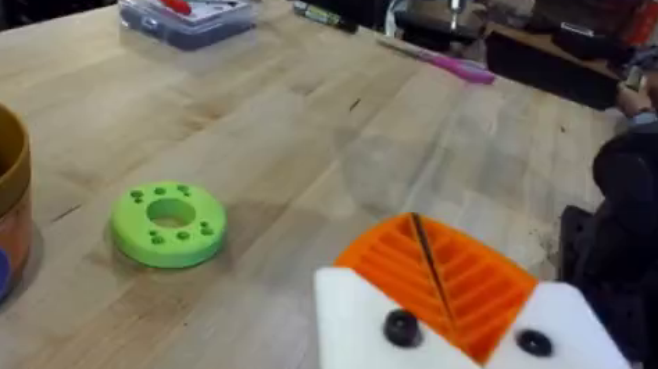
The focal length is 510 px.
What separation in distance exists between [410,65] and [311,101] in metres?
0.28

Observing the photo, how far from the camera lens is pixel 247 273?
38.1cm

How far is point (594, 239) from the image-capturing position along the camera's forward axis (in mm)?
434

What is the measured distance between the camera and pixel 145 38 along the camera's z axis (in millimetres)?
704

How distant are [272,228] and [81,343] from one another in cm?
18.3

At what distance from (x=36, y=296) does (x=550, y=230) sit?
18.94 inches

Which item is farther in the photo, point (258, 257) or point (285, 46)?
point (285, 46)

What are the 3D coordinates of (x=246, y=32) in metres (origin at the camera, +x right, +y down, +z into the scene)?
(-0.134, -0.244, 0.820)

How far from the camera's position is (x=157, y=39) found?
0.71 m

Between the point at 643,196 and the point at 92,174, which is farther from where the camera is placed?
the point at 92,174

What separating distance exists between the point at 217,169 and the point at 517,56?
161.9 centimetres

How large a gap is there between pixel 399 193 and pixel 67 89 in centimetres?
37.7

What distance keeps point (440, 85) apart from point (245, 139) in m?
0.41

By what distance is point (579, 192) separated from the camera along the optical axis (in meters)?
0.64

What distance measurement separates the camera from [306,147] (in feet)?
1.85

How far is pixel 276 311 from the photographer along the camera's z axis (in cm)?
35.7

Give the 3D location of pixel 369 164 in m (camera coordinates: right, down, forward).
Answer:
(0.045, -0.022, 0.568)

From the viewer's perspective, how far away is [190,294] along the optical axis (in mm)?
349

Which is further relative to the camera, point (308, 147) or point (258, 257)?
point (308, 147)

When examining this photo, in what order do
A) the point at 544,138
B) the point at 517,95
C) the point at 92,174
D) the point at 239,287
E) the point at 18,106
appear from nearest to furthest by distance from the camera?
the point at 239,287, the point at 92,174, the point at 18,106, the point at 544,138, the point at 517,95

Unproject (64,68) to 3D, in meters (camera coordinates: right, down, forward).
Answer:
(-0.309, -0.136, 0.578)

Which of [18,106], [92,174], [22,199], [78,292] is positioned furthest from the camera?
[18,106]

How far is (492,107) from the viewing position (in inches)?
31.73
